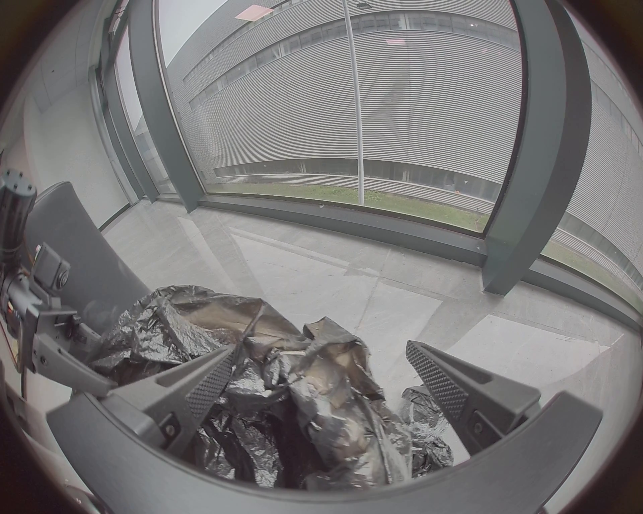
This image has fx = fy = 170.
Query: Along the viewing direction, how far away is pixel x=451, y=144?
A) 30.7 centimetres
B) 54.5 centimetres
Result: A)
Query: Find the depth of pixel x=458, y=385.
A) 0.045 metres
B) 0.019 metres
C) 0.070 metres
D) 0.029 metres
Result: A)
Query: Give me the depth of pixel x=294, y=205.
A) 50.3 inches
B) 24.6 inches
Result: B)
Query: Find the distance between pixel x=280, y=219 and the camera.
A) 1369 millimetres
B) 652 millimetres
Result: B)
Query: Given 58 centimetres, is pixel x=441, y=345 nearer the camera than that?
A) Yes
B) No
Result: A)
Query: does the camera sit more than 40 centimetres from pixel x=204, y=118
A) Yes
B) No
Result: A)
